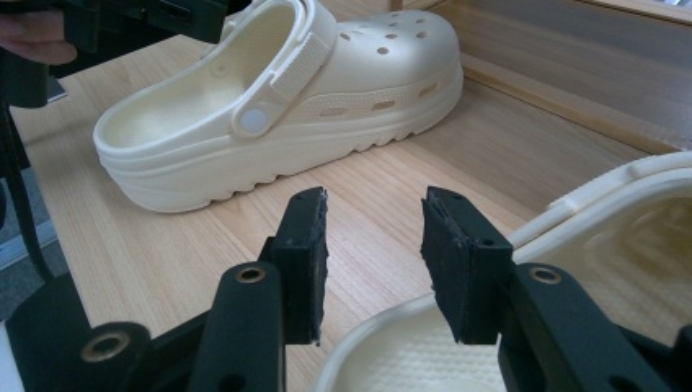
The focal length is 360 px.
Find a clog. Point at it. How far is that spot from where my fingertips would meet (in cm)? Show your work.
Where the fingertips would meet: pixel (373, 216), depth ≈ 11.2 cm
Clog: pixel (314, 87), depth ≈ 21.5 cm
Ahead = object depth - fingertip depth = 21.5 - 11.2 = 10.3 cm
Right of the fingertips ≈ -2.8 cm
Down from the fingertips ≈ -7.2 cm
Straight-line distance = sqrt(ahead^2 + right^2 + down^2) = sqrt(10.3^2 + (-2.8)^2 + (-7.2)^2) = 12.9 cm
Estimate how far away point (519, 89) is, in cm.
29.0
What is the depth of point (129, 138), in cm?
23.3
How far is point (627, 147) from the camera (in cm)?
24.7
